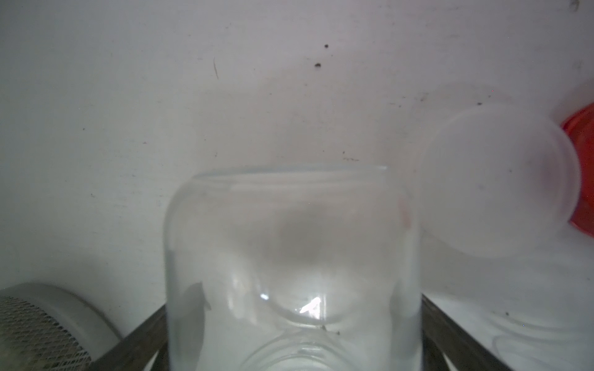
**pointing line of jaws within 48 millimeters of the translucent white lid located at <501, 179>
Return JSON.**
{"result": false}

